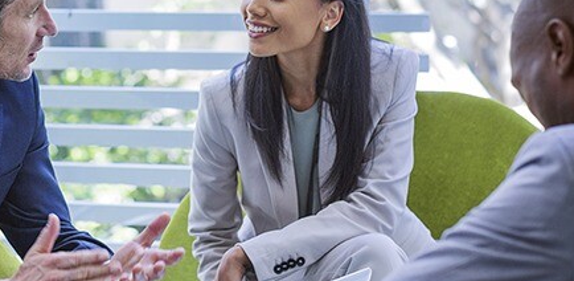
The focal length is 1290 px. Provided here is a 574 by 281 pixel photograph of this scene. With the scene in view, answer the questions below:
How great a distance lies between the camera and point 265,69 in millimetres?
2805

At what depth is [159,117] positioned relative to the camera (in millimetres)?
3683

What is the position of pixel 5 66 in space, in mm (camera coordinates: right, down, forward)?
(-531, -139, 2404)

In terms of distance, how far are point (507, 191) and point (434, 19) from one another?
2.59 meters

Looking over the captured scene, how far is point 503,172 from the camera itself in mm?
2998

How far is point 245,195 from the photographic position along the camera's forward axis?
2807mm

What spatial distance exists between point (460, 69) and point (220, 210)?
4.22ft

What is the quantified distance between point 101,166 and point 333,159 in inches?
42.9

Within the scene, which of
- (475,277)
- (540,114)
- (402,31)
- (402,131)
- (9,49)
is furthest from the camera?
(402,31)

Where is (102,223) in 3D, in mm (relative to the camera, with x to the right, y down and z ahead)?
(-530, 238, 3685)

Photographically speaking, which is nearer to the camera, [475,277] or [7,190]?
[475,277]

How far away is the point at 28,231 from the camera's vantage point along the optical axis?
2.54 meters

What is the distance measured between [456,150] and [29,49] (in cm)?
108

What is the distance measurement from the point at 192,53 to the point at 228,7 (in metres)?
0.17

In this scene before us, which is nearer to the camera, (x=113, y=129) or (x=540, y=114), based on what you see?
(x=540, y=114)

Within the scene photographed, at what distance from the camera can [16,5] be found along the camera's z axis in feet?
7.92

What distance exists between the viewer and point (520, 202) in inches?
45.7

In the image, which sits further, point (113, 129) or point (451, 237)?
point (113, 129)

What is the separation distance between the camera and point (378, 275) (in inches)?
99.5

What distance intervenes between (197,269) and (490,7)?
1.44 metres

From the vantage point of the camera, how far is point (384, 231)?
2713 mm

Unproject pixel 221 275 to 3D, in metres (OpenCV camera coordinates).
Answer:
(-0.13, 0.26, 2.54)

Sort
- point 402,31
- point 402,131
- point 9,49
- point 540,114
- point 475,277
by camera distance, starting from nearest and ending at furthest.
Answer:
point 475,277 < point 540,114 < point 9,49 < point 402,131 < point 402,31
